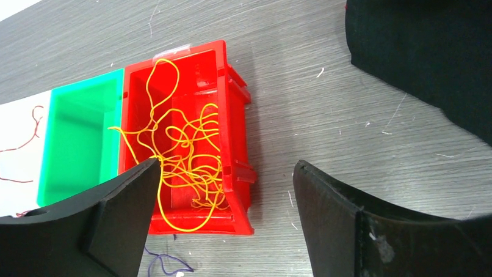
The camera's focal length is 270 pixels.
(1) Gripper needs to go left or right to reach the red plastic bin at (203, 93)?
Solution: Left.
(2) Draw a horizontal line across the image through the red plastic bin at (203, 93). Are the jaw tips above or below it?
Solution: Below.
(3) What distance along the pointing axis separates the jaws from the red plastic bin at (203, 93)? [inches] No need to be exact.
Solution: 6 in.
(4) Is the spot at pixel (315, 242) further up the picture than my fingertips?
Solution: No.
